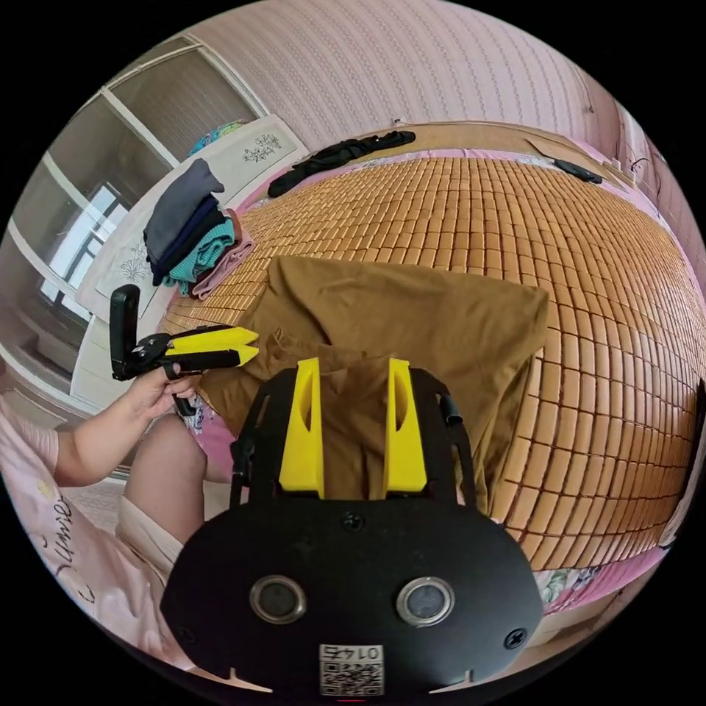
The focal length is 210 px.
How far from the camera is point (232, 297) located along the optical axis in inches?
18.20

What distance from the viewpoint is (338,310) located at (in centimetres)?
27.6

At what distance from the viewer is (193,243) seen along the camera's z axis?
442 mm

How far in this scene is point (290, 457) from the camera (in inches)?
2.57

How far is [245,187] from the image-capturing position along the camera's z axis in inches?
39.90

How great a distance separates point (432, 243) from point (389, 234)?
3.38 inches

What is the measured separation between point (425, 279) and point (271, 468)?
24.3 cm

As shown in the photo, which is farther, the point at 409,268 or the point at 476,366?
the point at 409,268

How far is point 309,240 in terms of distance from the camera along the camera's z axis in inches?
17.23

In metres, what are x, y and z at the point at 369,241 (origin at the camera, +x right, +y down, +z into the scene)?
(0.032, -0.219, 0.346)

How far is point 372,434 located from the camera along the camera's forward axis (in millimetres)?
195

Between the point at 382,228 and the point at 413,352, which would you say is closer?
the point at 413,352

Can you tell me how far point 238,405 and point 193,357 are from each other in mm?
113

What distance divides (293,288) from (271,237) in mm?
358

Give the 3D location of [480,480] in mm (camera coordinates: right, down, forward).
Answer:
(110, 103, 139)

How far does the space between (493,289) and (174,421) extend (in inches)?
27.28

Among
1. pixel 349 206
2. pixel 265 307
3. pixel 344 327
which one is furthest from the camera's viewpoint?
pixel 349 206

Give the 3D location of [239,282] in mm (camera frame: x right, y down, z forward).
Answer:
(-308, -211, 489)

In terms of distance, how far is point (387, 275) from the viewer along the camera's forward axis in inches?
10.32

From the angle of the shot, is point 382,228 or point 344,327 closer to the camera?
point 344,327

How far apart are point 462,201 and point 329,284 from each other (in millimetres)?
319

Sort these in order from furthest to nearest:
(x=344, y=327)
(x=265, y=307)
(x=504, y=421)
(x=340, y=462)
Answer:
1. (x=265, y=307)
2. (x=344, y=327)
3. (x=340, y=462)
4. (x=504, y=421)

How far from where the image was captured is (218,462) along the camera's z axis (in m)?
0.297
